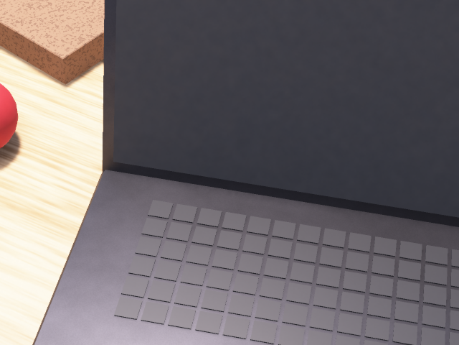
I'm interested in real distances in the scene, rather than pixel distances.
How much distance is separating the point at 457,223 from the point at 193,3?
0.849 feet

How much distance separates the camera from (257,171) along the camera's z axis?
0.73m

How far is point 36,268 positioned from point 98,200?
72 mm

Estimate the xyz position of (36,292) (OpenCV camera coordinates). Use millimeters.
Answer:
(-138, 86, 677)

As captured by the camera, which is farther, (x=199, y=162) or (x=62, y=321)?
(x=199, y=162)

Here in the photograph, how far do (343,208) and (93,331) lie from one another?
0.22 meters

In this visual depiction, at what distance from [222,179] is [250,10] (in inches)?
5.55

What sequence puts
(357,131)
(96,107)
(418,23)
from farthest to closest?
1. (96,107)
2. (357,131)
3. (418,23)

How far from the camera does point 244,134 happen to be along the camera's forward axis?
2.334 feet

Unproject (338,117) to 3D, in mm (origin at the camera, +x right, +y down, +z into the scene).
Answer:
(79, -40, 691)

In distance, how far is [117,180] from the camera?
742 mm

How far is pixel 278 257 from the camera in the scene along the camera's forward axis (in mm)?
693

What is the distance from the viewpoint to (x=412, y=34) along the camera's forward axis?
0.65 m

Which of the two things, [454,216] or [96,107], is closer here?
[454,216]

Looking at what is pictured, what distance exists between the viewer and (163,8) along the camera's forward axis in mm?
671

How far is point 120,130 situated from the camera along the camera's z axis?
28.69 inches

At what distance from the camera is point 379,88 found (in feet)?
2.21
